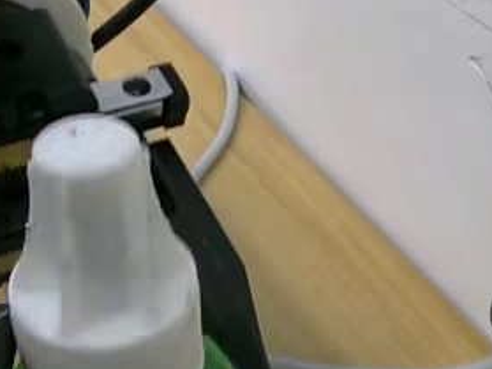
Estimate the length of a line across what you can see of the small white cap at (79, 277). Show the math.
True span ≈ 2.4 cm
Endpoints: (9, 283), (194, 269)
Span in pixels = √((194 − 9)² + (283 − 269)²) = 186 px
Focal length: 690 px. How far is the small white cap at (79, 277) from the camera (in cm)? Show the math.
Depth = focal length × true span / span in pixels = 690 × 2.4 / 186 = 8.9 cm
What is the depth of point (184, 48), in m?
0.478
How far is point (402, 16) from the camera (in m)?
0.311
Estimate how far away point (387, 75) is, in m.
0.337
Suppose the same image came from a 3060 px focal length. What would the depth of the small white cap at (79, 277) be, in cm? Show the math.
Depth = focal length × true span / span in pixels = 3060 × 2.4 / 186 = 39.5 cm
